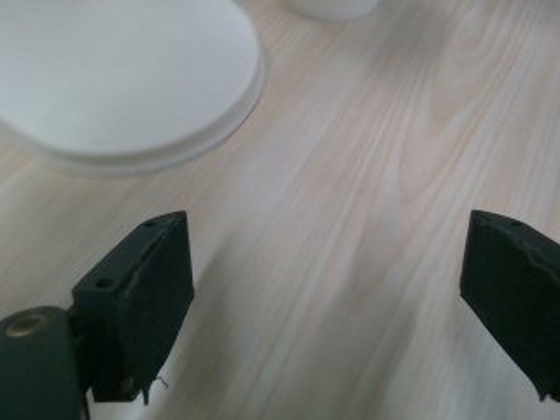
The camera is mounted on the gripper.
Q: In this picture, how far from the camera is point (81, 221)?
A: Approximately 4.9 inches.
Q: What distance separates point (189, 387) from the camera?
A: Approximately 4.1 inches.
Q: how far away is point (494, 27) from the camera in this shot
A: Approximately 7.3 inches.
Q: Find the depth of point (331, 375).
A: Approximately 4.2 inches.
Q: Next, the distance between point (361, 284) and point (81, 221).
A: Approximately 3.7 inches.
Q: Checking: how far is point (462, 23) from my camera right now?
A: Approximately 7.4 inches.
